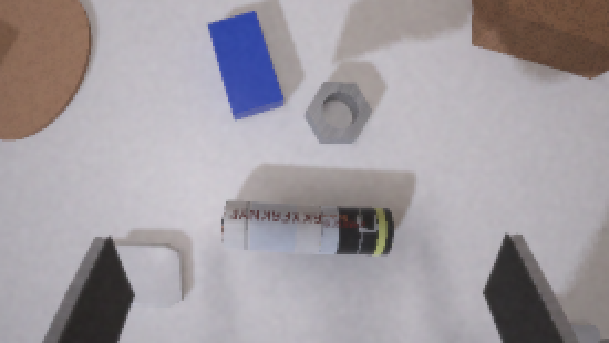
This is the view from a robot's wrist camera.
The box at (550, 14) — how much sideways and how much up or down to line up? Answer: right: 119 mm / up: 37 mm
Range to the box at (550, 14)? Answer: 181 mm
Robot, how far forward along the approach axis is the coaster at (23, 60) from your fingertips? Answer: 112 mm
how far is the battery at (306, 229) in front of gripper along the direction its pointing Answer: 61 mm
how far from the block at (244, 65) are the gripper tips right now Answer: 115 mm
